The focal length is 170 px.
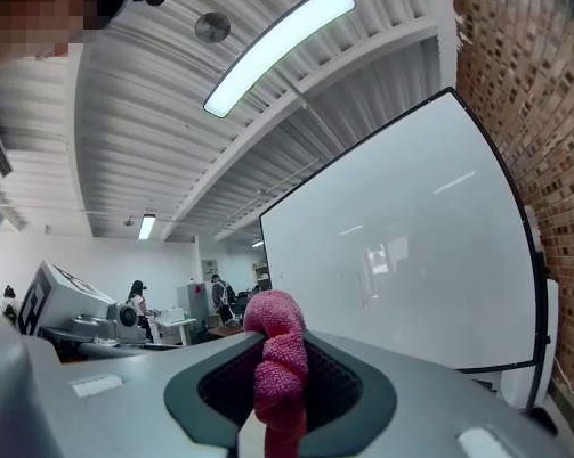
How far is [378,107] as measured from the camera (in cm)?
162.8

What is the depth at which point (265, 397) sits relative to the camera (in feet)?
0.195

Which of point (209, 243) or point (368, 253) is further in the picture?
point (209, 243)

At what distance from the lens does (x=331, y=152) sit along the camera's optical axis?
90.44 inches

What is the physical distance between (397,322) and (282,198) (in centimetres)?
82.9

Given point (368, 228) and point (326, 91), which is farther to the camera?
point (326, 91)

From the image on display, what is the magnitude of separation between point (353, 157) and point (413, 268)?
482 mm

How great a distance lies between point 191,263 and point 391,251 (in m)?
4.149

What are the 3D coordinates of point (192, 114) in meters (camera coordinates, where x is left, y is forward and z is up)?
(0.905, 1.411, 1.132)

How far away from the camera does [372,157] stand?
0.604 metres

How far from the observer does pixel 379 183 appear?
57.8cm

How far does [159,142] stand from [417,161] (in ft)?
7.410

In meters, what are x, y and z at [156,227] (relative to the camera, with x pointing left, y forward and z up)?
(2.613, 3.000, 0.090)

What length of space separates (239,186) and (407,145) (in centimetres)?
250.5

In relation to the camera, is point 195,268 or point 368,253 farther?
point 195,268

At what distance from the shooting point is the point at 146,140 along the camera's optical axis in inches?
58.56

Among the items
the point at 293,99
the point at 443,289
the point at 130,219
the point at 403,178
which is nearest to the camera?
the point at 443,289

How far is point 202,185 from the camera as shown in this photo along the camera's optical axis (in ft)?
7.387

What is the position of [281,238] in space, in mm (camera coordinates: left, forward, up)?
(33, 972, -54)

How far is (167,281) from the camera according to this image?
310.5 centimetres

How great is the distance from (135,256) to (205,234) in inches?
66.68

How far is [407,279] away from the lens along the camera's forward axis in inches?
18.46

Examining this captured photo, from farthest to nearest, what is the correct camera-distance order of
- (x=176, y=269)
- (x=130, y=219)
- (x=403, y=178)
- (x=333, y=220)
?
(x=176, y=269)
(x=130, y=219)
(x=333, y=220)
(x=403, y=178)
